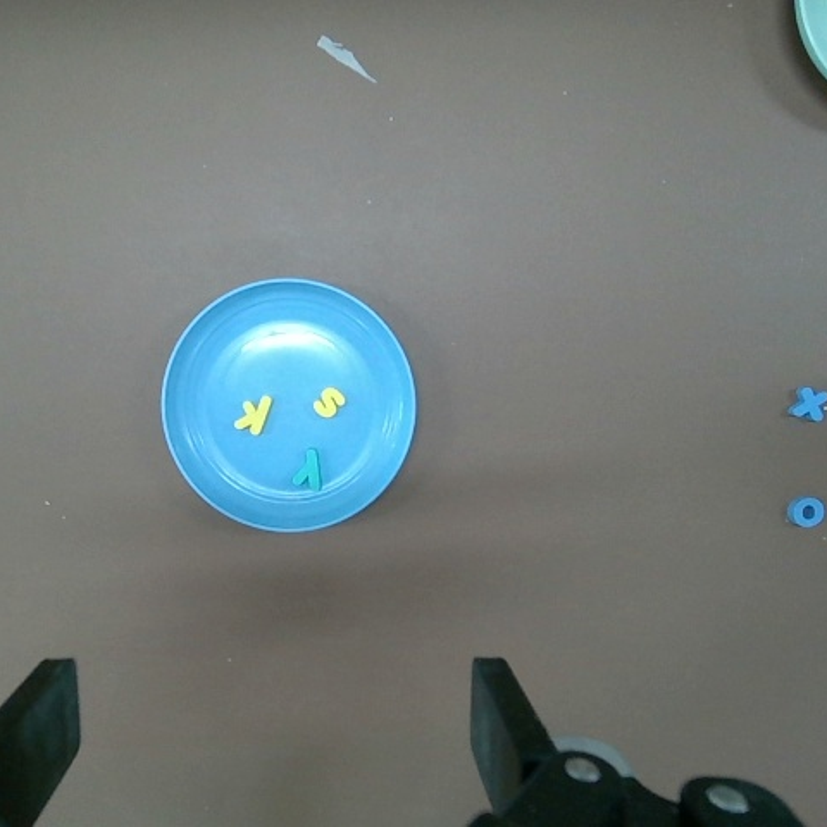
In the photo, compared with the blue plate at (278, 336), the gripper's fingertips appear lower.
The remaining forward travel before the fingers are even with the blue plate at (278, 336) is 374 millimetres.
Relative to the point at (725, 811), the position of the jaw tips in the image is higher.
